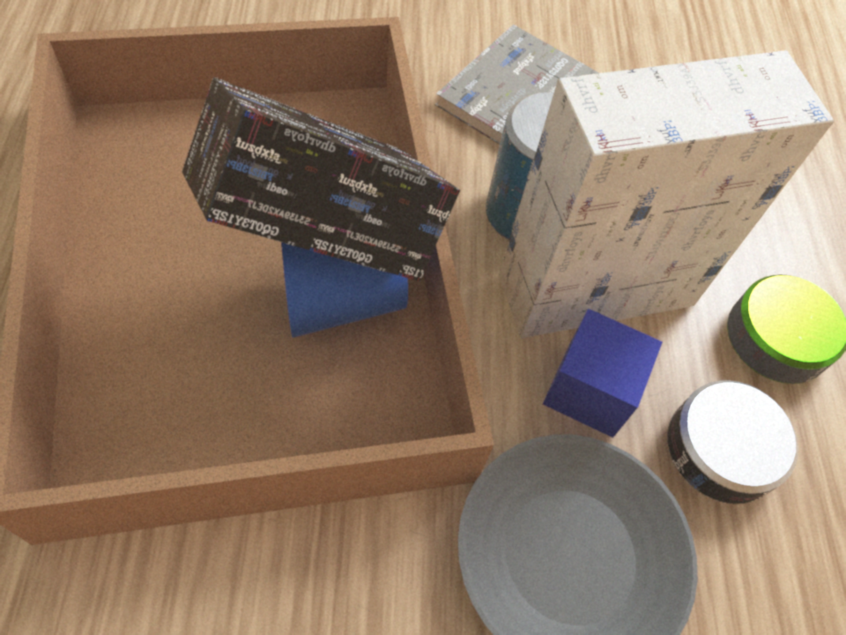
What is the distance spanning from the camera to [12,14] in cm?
74.0

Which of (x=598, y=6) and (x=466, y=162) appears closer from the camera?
(x=466, y=162)

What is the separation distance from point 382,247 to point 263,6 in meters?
0.415

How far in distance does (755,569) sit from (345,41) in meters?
0.533

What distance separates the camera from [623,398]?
521 mm

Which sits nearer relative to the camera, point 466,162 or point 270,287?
point 270,287

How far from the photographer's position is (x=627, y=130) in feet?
1.412

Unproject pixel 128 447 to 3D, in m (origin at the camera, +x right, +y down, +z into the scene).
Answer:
(-0.206, 0.091, 0.533)

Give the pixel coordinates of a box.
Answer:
(314, 183)

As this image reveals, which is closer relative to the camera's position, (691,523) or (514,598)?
(514,598)

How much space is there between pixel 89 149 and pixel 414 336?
332 millimetres

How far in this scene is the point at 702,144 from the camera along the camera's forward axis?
1.429 feet

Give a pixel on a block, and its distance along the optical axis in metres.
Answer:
(603, 373), 0.529 metres

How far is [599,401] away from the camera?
1.757ft

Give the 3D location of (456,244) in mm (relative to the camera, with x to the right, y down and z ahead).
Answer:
(28, -62, 645)

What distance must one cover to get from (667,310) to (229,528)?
1.249 ft

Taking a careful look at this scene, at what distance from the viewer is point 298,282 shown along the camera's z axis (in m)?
0.522

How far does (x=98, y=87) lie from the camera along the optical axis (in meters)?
0.671

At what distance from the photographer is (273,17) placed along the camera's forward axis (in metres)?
0.767
